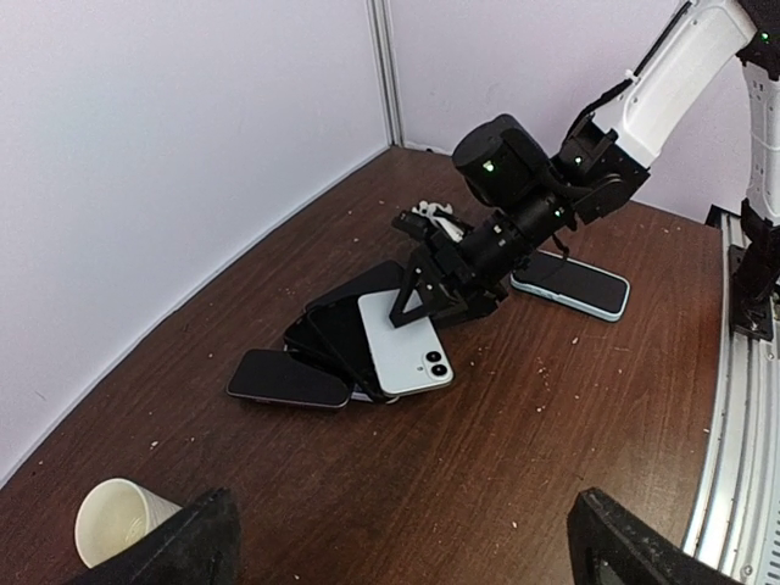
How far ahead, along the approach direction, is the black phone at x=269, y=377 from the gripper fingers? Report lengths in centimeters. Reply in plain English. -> The approach depth from the fingertips to the black phone at x=269, y=377 is about 30.0cm.
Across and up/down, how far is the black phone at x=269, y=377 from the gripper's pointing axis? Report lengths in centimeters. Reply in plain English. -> To line the gripper up with the black phone at x=269, y=377 in its own frame, it should move 15.0cm left and 16.5cm down.
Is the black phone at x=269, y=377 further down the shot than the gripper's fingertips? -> No.
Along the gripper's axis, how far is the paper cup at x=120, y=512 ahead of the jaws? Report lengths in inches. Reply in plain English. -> The approach depth from the fingertips to the paper cup at x=120, y=512 is about 4.7in.
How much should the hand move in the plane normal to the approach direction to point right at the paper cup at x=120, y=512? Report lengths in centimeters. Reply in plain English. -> The in-plane displacement from the gripper axis to the paper cup at x=120, y=512 amounts to 26.7cm left and 21.0cm down.
